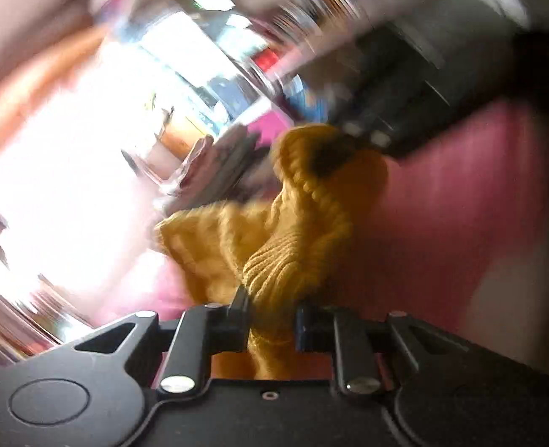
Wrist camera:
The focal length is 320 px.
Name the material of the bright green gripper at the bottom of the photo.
The gripper is black, not green; it looks like plastic.
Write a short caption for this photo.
Black gripper holding a mustard-yellow knitted cloth
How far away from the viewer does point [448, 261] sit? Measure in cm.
25.6
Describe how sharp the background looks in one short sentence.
The background is heavily blurred, with streaks that suggest motion.
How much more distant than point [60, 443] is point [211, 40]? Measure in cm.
163.3
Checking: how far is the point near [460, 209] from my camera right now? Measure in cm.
28.1
